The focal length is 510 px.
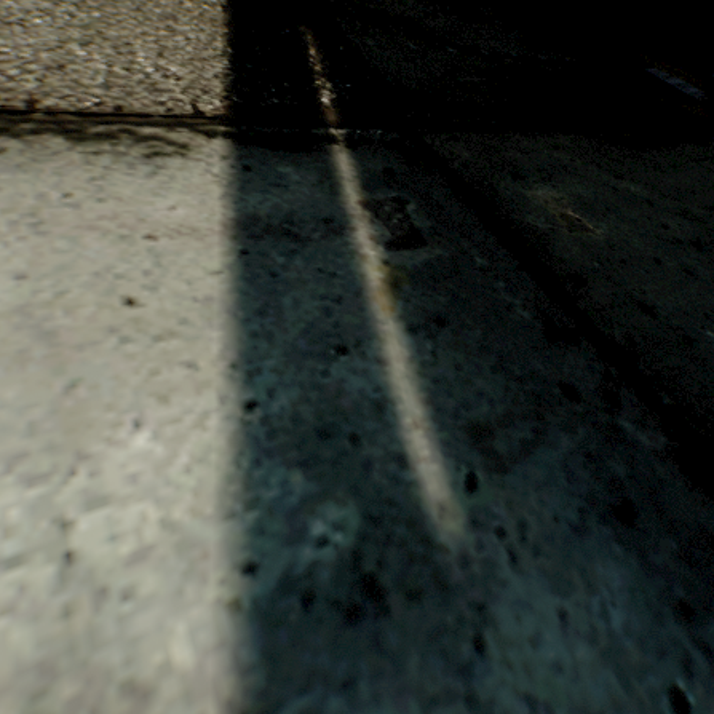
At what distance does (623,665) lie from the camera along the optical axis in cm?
133

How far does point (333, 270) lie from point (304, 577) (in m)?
1.12

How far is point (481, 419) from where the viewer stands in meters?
1.72

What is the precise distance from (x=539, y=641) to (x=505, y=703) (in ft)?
0.56

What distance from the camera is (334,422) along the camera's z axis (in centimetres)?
158

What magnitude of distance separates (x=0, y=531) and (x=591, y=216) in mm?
2950

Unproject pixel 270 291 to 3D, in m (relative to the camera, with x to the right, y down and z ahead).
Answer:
(-0.30, -0.24, 1.86)

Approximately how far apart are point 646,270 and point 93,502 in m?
2.66

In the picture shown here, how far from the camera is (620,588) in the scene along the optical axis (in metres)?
1.45

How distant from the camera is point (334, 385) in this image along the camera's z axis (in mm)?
1664

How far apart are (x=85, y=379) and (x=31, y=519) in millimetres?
383

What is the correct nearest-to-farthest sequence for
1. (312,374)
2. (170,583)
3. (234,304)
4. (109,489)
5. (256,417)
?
(170,583) < (109,489) < (256,417) < (312,374) < (234,304)

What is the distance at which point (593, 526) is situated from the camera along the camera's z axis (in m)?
1.56

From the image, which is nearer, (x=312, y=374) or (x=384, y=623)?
(x=384, y=623)

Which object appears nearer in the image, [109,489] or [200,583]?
[200,583]

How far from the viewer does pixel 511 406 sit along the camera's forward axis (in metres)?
1.78

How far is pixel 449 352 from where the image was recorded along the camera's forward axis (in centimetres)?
188

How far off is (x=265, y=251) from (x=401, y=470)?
99 centimetres

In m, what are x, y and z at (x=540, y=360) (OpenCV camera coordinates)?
(0.73, 0.01, 1.96)

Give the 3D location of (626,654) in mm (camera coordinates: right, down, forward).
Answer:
(711, 770, 1345)

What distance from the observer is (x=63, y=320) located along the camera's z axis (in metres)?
1.59

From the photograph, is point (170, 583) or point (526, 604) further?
point (526, 604)

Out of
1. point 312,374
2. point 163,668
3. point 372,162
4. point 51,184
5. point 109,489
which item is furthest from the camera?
point 372,162
